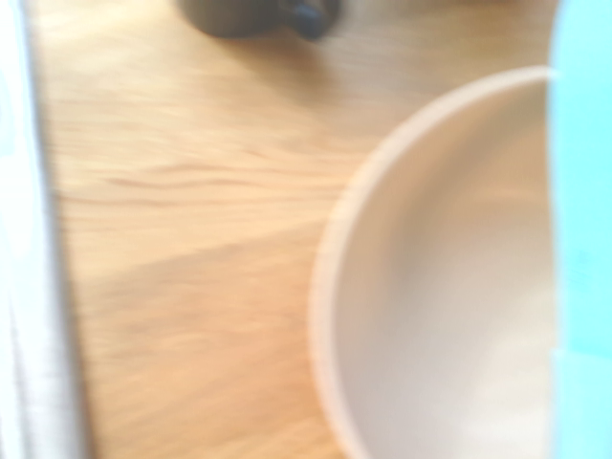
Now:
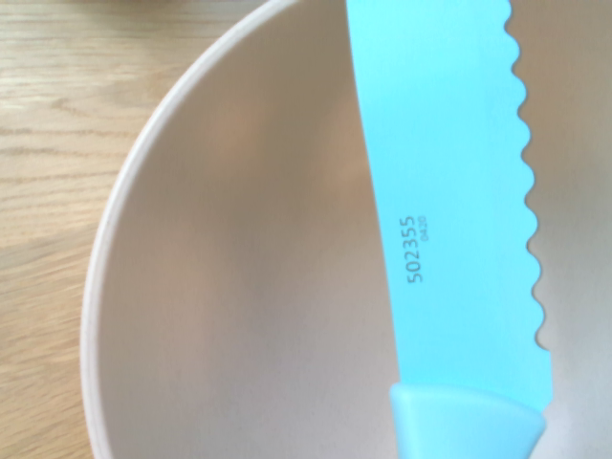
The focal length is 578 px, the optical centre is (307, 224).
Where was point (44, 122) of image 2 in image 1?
[240, 162]
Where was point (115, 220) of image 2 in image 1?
[350, 232]
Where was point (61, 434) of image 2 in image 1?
[243, 387]
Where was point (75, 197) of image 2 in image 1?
[259, 216]
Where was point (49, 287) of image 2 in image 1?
[238, 280]
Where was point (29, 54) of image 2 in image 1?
[231, 114]
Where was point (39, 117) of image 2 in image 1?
[236, 158]
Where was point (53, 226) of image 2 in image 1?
[242, 236]
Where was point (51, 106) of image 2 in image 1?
[245, 151]
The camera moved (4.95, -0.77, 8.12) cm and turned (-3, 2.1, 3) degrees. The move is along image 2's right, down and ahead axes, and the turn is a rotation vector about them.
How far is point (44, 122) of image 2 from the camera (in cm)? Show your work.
Same point in image 1: (240, 162)
Lens distortion: small
Corrected for the turn = (240, 162) rotated by (3, -2.1, -3) degrees = (214, 135)
Disparity in x = 214 - 44 = 170 px
Pixels from centre = 214 - 307 = -93 px
Depth = (focal length · move right - pixels from centre · move ahead) / disparity = (578 · 4.95 - (-93) · 8.12) / 170 = (2861.1 - (-755.16)) / 170 = 3616.26 / 170 = 21.3 cm
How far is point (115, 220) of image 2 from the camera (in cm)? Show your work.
Same point in image 1: (350, 232)
Lens distortion: small
Corrected for the turn = (350, 232) rotated by (3, -2.1, -3) degrees = (328, 200)
Disparity in x = 328 - 115 = 213 px
Pixels from centre = 328 - 307 = 21 px
Depth = (focal length · move right - pixels from centre · move ahead) / disparity = (578 · 4.95 - 21 · 8.12) / 213 = (2861.1 - 170.52) / 213 = 2690.58 / 213 = 12.6 cm
